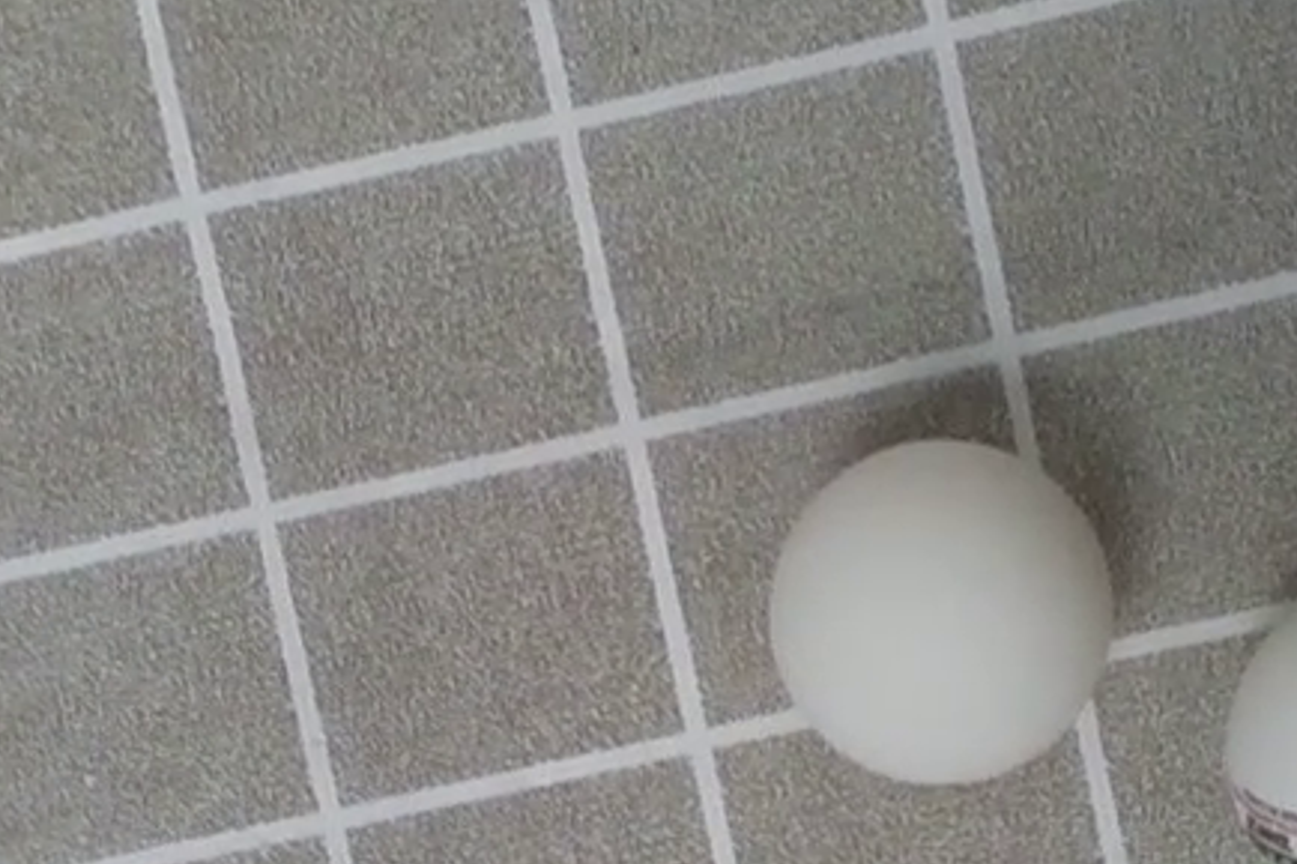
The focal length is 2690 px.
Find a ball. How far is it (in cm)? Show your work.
Location: (942, 566)
Edge pixels: (939, 440), (939, 784)
Span in the image = 784 - 440 = 344 px
Actual span ≈ 3.9 cm
Depth = focal length × actual span / span in the image = 2690 × 3.9 / 344 = 30.5 cm
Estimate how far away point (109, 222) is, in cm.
33.6
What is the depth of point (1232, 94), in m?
0.33
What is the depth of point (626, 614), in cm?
33.3
